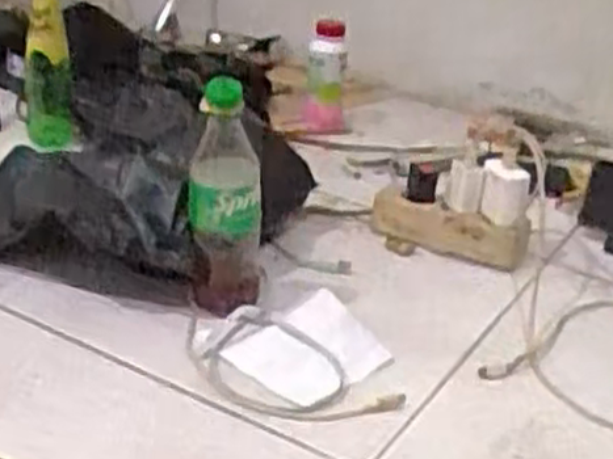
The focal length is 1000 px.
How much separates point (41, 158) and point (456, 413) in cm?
43.8

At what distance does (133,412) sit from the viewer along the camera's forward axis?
0.787 metres

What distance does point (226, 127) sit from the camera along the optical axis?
0.805m

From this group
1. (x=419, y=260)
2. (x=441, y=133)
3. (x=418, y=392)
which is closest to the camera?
(x=418, y=392)

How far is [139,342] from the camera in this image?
85.2 cm

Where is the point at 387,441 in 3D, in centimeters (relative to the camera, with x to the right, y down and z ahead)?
(6.0, 15.7, 75.7)

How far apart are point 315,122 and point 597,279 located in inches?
18.06

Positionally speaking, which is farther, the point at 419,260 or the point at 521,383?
the point at 419,260

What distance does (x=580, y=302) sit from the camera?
0.961 metres

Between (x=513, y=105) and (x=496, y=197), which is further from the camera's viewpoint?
(x=513, y=105)

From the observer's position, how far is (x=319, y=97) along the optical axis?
1301 mm

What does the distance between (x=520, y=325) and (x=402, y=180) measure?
0.283m

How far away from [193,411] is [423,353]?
0.678 feet

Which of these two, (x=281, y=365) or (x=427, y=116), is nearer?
(x=281, y=365)

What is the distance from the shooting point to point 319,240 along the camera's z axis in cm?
101.4

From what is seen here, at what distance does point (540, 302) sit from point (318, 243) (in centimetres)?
21.8

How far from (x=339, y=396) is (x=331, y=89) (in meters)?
0.572

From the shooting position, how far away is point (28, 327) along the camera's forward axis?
86.1 centimetres

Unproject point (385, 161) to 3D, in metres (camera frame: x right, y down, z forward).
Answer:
(0.094, -0.081, 1.210)

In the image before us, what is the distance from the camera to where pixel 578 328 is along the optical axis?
92.0cm

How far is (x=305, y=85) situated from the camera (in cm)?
133.3

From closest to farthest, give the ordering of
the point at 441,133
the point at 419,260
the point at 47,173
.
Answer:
the point at 47,173 < the point at 419,260 < the point at 441,133

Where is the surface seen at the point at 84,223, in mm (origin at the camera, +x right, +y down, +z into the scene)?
(-201, -5, 901)
